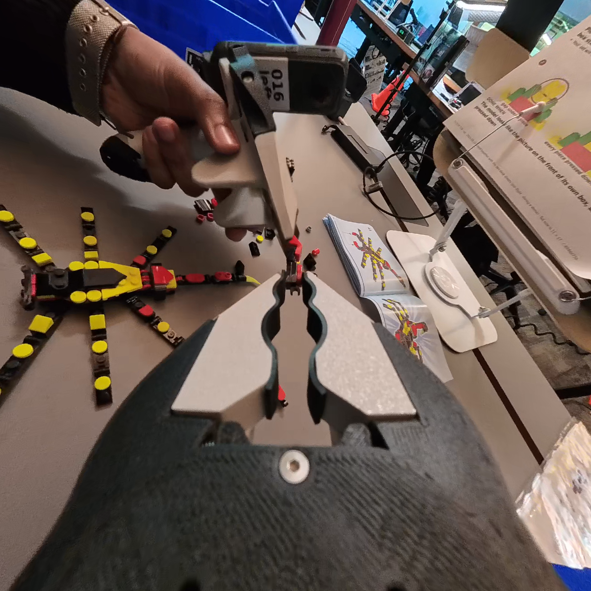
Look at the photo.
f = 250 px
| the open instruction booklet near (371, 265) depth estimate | 34.2 cm. |
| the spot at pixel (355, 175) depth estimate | 49.7 cm. |
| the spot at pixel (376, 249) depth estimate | 37.8 cm. |
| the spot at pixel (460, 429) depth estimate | 6.0 cm. |
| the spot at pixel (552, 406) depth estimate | 39.8 cm. |
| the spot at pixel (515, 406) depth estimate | 35.4 cm. |
